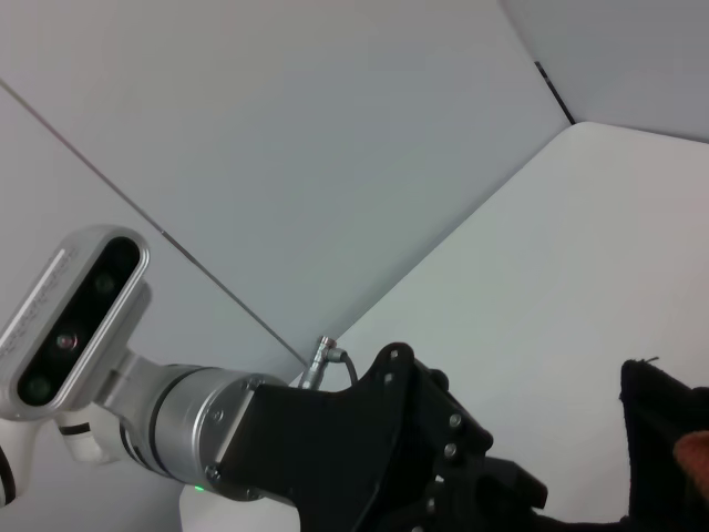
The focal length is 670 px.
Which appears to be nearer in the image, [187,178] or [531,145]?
[187,178]

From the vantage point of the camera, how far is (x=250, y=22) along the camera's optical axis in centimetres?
60.9

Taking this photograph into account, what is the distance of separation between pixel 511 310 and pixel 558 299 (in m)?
0.04

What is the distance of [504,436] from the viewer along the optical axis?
0.49 metres

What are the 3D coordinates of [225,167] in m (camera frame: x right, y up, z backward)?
(-0.132, 0.096, -0.649)

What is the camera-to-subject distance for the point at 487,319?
0.59 metres

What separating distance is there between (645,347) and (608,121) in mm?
307

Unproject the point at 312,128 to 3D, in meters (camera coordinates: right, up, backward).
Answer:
(-0.048, 0.138, -0.663)

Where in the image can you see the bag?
(665, 405)

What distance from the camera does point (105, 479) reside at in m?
0.71

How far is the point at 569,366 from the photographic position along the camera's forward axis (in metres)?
0.50

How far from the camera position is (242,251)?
2.245 ft

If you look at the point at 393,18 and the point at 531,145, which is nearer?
the point at 393,18

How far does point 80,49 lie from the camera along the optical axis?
1.882 feet

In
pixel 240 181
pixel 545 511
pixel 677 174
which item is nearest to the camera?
pixel 545 511

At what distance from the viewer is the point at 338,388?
66.8 cm

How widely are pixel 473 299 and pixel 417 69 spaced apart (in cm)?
23.9

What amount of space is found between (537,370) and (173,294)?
366 millimetres
